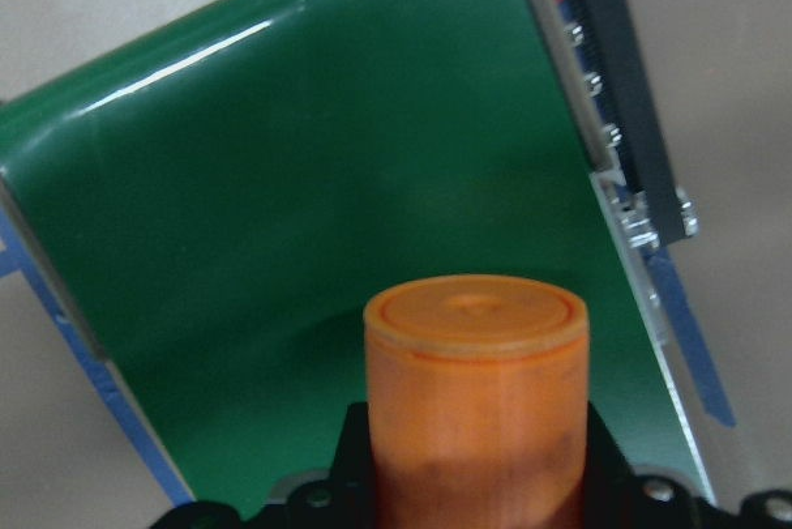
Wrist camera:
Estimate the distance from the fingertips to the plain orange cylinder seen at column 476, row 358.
From the end effector fingertips to the plain orange cylinder seen at column 476, row 358 it is 5.5 cm.

